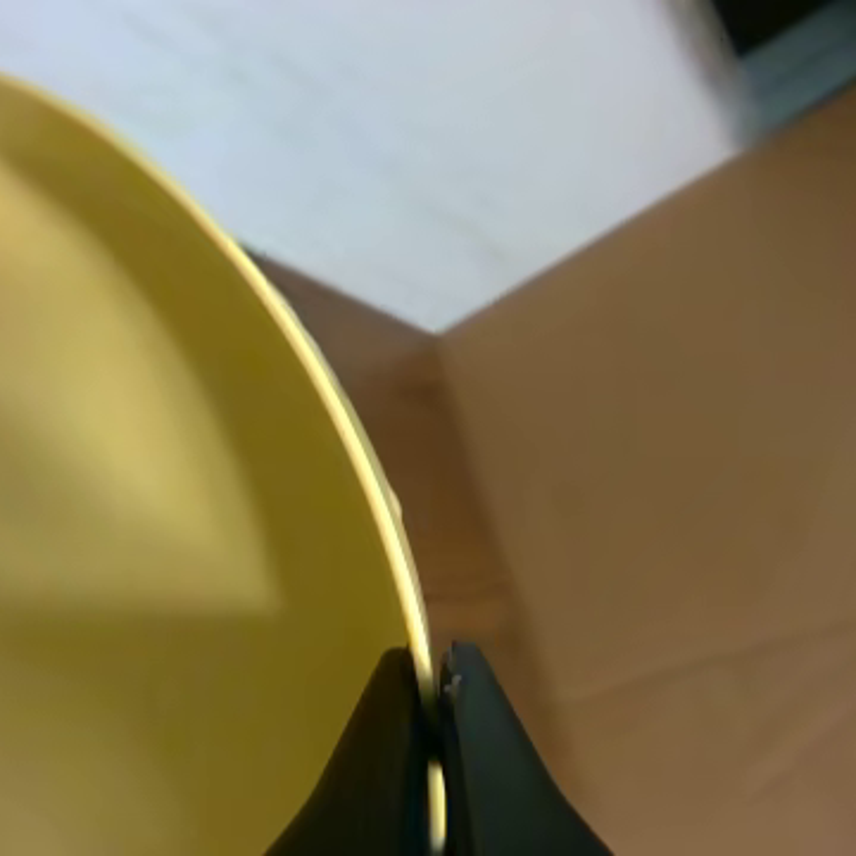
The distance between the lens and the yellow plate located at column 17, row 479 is 12.8 centimeters.
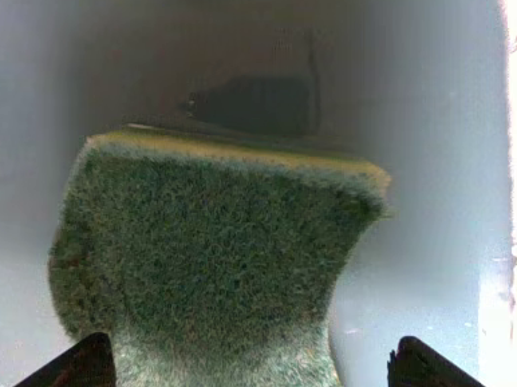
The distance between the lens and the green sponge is 8.9 centimeters.
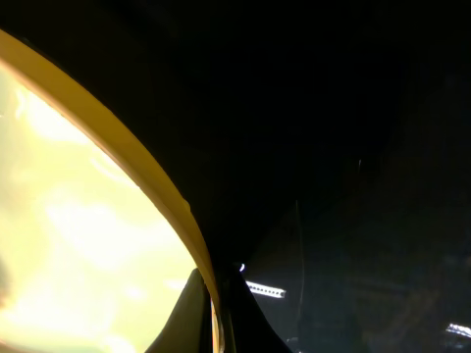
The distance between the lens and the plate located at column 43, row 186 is 9.8 centimeters.
